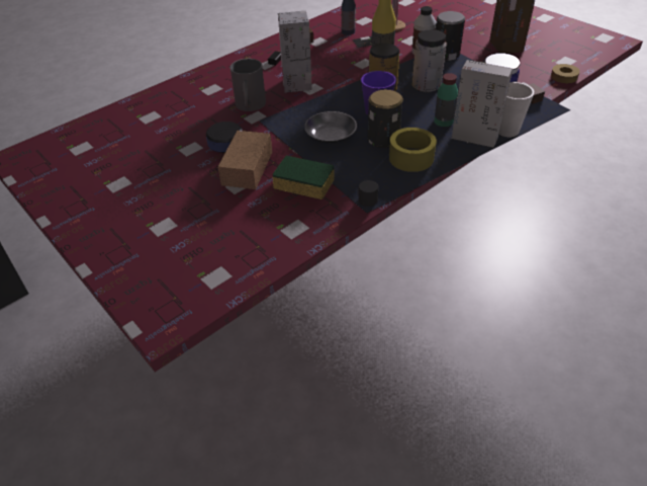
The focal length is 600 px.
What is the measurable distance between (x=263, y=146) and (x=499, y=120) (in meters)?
0.518

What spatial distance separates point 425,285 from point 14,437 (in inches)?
51.72

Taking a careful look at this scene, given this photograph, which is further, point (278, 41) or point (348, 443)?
point (278, 41)

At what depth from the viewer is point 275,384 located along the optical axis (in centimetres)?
173.6

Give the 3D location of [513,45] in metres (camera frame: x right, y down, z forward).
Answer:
(0.515, -0.538, 1.654)

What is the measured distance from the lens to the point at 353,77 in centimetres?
160.5

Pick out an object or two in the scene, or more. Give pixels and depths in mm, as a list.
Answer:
- can [221,135]: 1366 mm
- sponge [303,177]: 1239 mm
- box [295,51]: 1483 mm

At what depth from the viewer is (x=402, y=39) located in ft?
5.742

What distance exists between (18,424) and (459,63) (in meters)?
1.584

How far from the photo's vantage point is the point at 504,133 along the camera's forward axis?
4.534 feet

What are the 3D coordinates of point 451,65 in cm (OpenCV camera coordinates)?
(34.4, -47.9, 163.2)

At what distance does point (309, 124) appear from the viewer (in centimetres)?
141.5

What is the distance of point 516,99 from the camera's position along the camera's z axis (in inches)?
51.51

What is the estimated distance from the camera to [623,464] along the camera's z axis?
1554 millimetres

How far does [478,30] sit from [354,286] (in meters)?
0.871

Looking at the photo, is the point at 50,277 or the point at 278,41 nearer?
the point at 278,41

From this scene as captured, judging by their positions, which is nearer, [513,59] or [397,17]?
[513,59]

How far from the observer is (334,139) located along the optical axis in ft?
4.572
